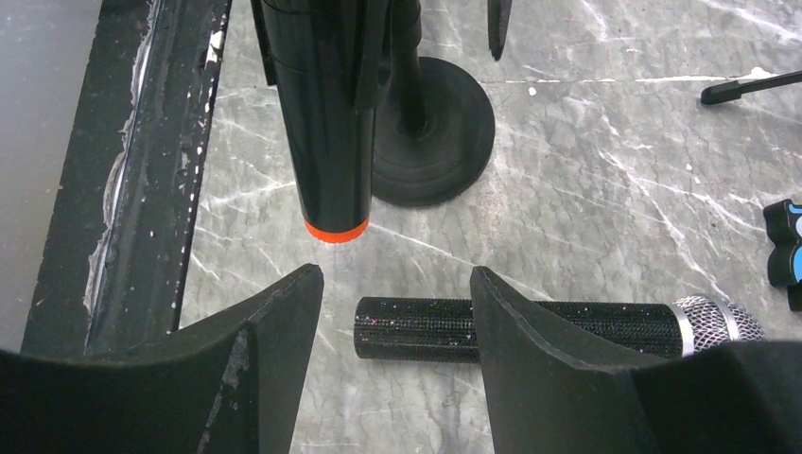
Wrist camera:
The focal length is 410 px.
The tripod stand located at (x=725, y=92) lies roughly 0.281m from the fingertips.
